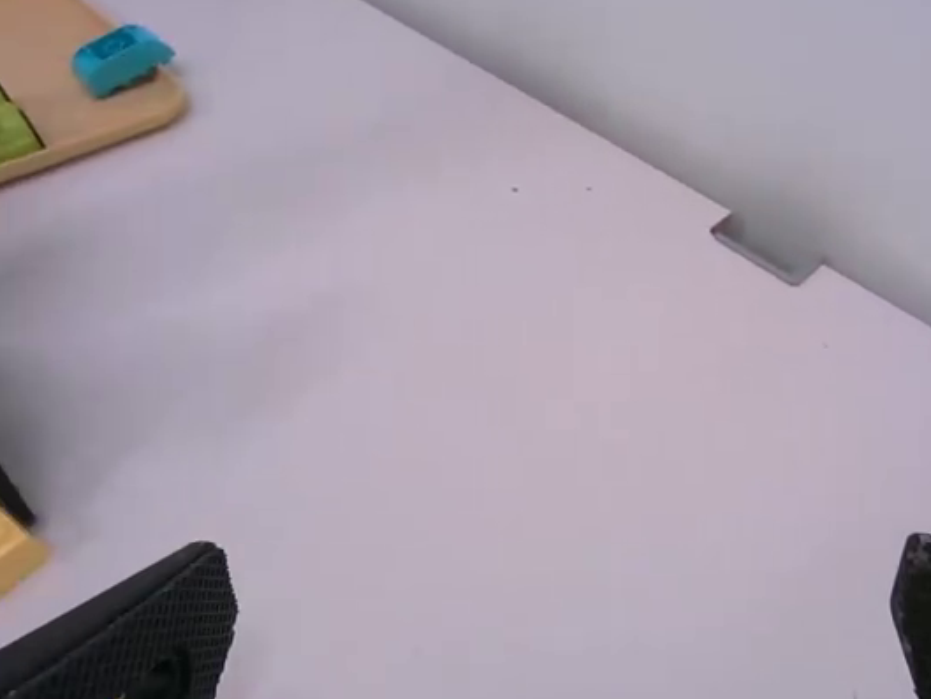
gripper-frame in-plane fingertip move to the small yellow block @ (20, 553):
20.4 cm left, then 11.7 cm down
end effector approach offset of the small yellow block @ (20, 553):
12.3 cm
